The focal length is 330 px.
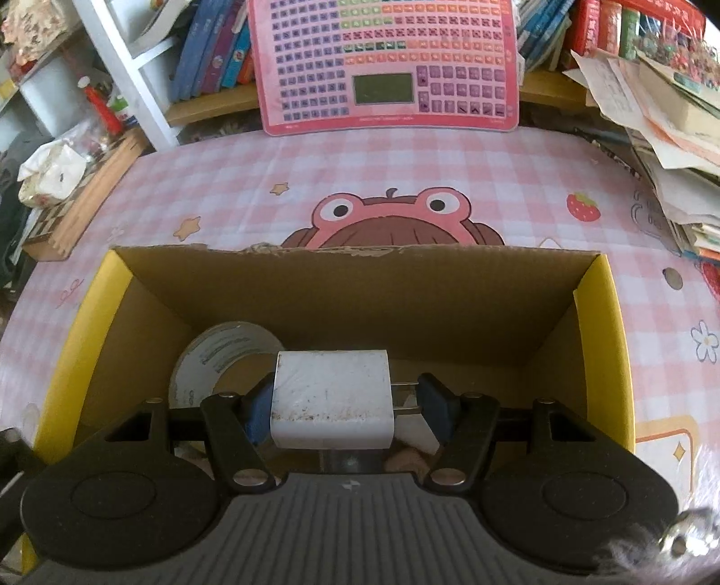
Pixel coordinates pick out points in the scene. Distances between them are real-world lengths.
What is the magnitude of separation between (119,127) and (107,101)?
6.3 centimetres

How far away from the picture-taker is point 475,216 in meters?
0.27

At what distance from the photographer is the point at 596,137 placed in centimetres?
29.9

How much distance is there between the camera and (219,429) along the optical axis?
0.07 metres

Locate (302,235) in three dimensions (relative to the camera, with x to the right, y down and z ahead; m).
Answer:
(-0.040, -0.056, 0.290)

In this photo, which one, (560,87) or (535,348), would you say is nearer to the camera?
(535,348)

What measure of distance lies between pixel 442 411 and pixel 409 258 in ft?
0.18

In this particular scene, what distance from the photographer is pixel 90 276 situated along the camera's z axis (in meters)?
0.34

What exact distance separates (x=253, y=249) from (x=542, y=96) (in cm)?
39.1

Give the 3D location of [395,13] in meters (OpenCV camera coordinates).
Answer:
(0.052, -0.319, 0.271)

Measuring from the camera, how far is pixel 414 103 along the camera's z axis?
1.093ft

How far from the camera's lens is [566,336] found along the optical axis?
0.12 m

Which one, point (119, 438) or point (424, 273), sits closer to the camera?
point (119, 438)

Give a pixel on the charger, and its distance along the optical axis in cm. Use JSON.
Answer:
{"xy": [331, 401], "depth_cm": 11.8}

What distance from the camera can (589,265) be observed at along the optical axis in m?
0.10

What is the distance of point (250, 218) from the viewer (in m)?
0.32

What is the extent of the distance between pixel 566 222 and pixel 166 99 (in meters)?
0.60

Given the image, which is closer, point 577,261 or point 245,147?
point 577,261
